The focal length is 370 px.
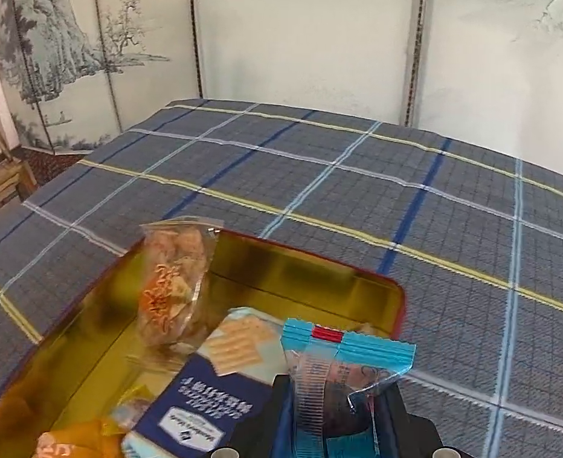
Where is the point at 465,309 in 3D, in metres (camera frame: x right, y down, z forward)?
(0.132, 0.056, 0.240)

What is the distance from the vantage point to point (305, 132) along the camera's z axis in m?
0.50

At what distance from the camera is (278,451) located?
80 mm

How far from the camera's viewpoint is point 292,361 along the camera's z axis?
11.4cm

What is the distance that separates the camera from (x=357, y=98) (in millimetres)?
685

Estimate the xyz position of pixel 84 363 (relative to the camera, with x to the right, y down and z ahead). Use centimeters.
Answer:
(-13.5, 8.2, 21.2)

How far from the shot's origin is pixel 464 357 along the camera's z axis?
0.21m

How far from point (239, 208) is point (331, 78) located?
454 millimetres

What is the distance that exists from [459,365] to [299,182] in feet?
0.81

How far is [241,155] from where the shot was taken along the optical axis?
451 mm

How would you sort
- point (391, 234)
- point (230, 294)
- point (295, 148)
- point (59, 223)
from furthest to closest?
point (295, 148)
point (59, 223)
point (391, 234)
point (230, 294)

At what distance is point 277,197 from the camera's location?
0.37 m

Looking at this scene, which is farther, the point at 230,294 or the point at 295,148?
the point at 295,148

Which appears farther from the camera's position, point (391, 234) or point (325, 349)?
point (391, 234)

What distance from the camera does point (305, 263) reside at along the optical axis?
0.22 m

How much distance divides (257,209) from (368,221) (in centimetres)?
10.4

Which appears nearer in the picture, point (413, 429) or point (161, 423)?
point (413, 429)

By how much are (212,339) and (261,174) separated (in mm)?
239

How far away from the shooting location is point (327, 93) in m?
0.71

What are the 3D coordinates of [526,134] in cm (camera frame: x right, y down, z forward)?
(41.8, -18.6, 53.8)

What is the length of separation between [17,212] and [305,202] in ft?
1.27

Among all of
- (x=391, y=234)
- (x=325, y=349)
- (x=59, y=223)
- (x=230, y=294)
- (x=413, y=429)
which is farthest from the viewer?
(x=59, y=223)

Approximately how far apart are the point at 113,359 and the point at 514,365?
0.894ft
